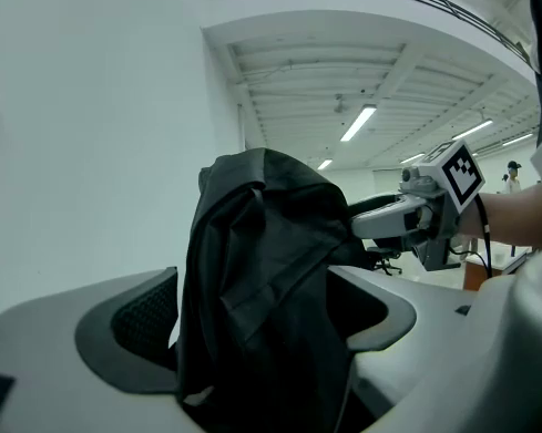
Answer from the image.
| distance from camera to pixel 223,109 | 1.28 m |
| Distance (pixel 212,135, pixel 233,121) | 0.73 m |
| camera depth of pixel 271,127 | 3.05 m |
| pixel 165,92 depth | 0.52 m |
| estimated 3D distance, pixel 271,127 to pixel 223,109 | 1.99 m |
